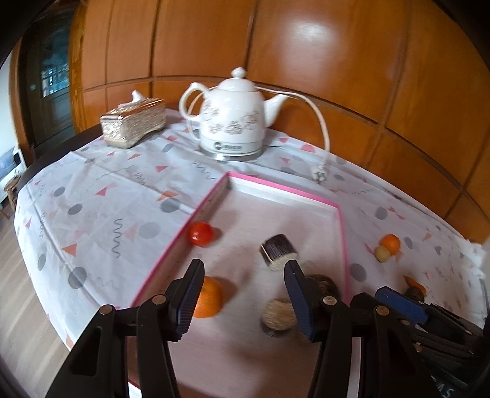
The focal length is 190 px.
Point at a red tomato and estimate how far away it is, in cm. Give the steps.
Position in the image: (201, 232)
Edge pixels: (189, 231), (214, 237)
Apparent size = sqrt((214 - 189)^2 + (237 - 231)^2) = 26 px
True size: about 2.9 cm
Distance from the camera = focal length * true size / apparent size = 190 * 2.9 / 26 = 21.2 cm
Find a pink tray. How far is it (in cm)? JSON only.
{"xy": [225, 355], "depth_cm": 13.1}
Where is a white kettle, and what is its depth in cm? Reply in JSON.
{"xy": [235, 115], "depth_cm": 32.3}
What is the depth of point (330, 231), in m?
0.26
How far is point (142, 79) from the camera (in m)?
0.52
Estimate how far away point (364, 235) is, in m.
0.27
